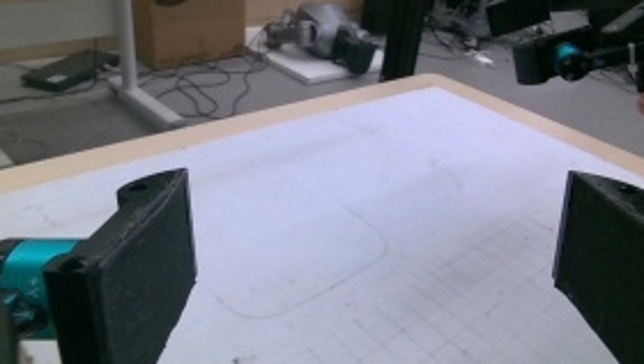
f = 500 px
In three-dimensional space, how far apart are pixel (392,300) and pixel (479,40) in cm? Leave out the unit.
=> 348
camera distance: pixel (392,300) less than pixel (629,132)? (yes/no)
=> yes
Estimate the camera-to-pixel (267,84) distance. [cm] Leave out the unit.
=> 243
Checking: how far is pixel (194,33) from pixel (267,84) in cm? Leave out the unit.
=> 45
